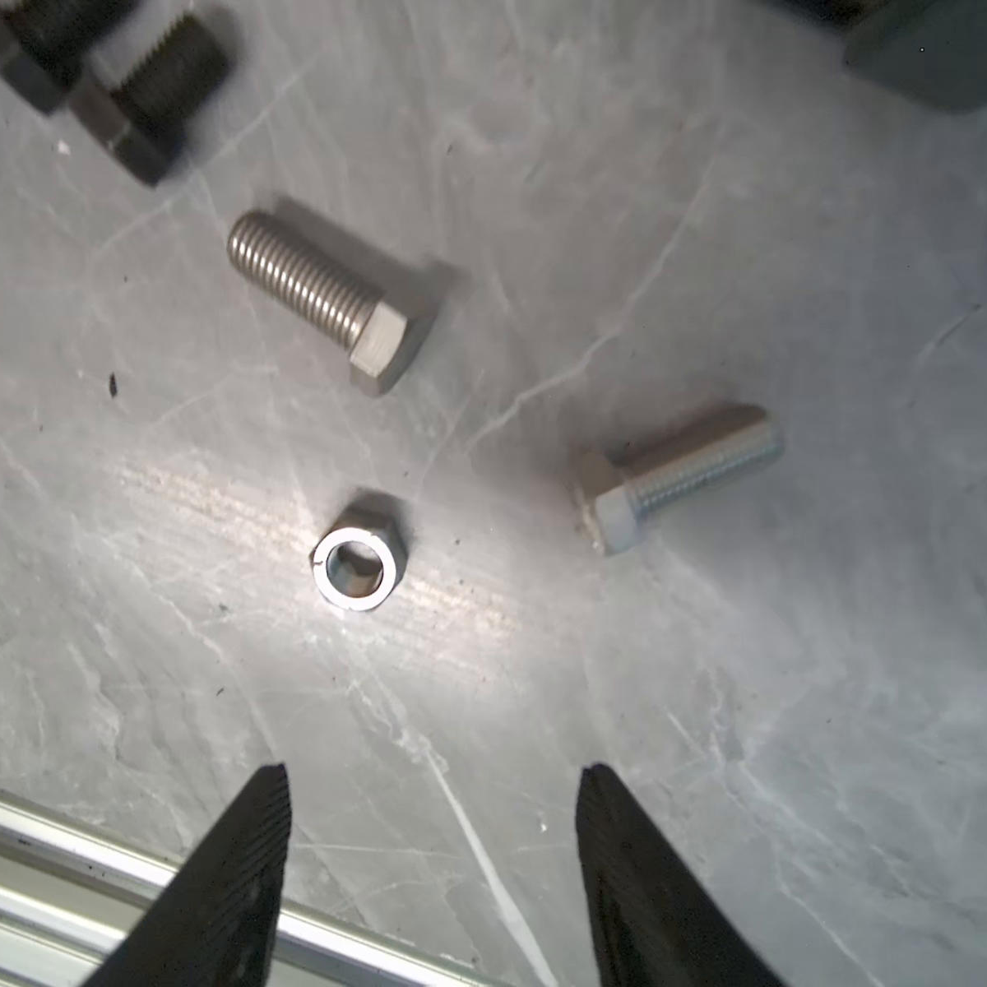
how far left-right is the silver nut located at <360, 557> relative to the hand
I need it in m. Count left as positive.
0.020
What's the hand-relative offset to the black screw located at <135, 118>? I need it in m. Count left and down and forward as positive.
(0.065, -0.099, 0.084)
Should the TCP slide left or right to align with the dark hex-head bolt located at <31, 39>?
left
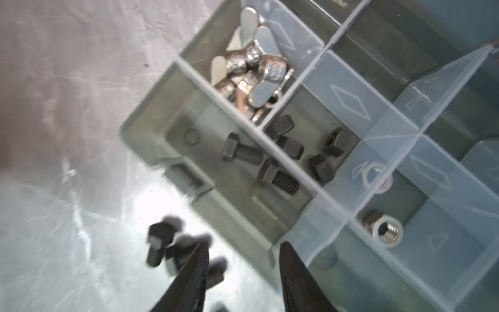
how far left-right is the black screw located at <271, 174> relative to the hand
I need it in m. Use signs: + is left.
-0.024
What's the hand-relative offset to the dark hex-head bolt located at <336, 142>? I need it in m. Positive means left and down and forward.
(-0.076, -0.031, 0.065)
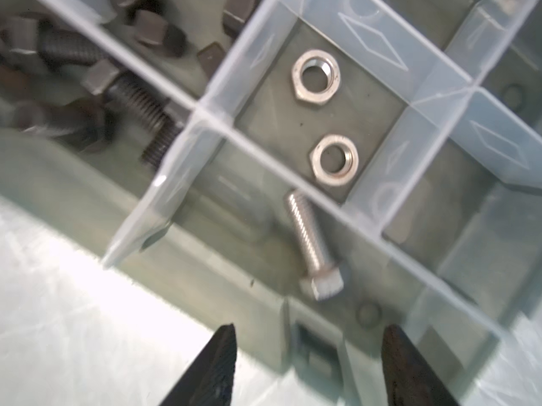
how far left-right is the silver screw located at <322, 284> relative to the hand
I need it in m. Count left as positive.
-0.008
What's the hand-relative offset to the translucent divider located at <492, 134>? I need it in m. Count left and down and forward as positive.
(-0.082, -0.047, 0.057)
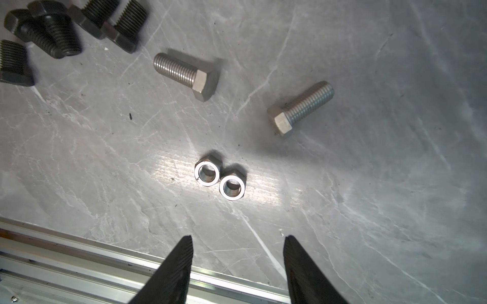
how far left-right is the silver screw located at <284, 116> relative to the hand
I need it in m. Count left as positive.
-0.036
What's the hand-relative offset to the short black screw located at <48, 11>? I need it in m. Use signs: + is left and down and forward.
(0.144, -0.117, 0.101)
